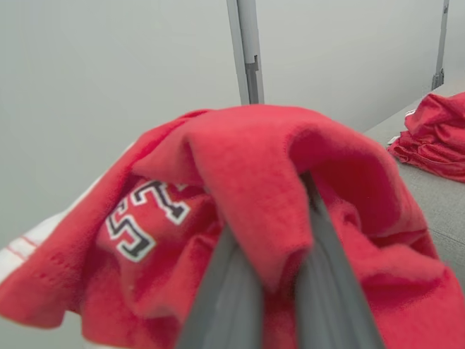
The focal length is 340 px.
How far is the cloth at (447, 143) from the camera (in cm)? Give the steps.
True size ~ 12.8 cm
Opposite edges: (439, 175), (462, 93)
Apparent size = sqrt((462 - 439)**2 + (175 - 93)**2) = 85 px
Depth = focal length * true size / apparent size = 340 * 12.8 / 85 = 51.2 cm
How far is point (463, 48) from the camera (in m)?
1.408
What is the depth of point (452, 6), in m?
1.373
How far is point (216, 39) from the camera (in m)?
0.680
